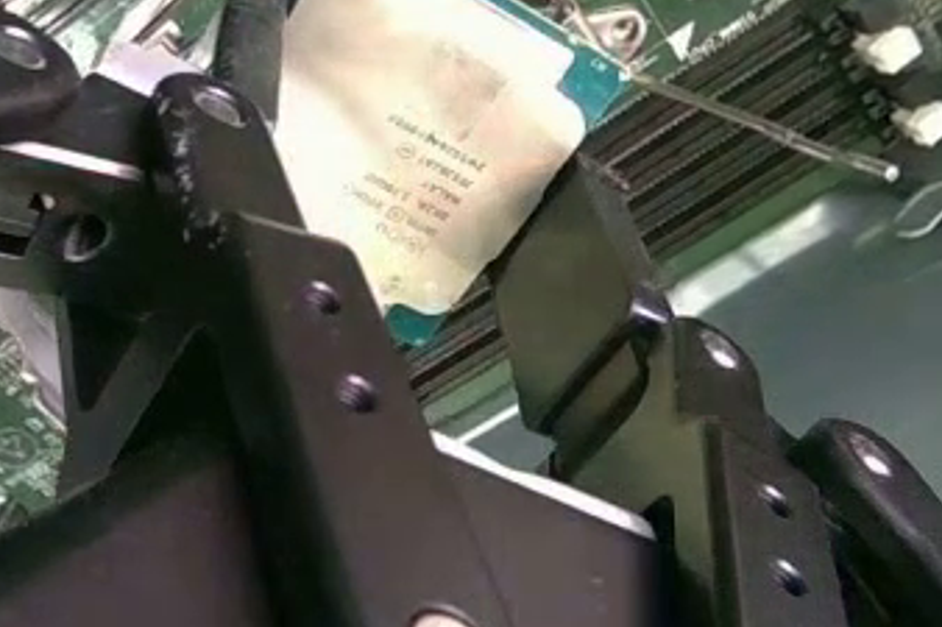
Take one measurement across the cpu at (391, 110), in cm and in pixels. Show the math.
True size ≈ 4.2 cm
Opposite edges: (282, 26), (525, 214)
Size in pixels = √((525 − 282)² + (214 − 26)²) = 307 px
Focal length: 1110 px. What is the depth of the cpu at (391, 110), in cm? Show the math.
Distance from the camera = focal length × true size ÷ size in pixels = 1110 × 4.2 ÷ 307 = 15.2 cm
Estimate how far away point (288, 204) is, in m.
0.103
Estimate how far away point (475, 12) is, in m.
0.140
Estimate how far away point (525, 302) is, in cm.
14.5
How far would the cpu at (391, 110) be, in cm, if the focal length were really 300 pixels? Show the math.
Distance from the camera = focal length × true size ÷ size in pixels = 300 × 4.2 ÷ 307 = 4.1 cm
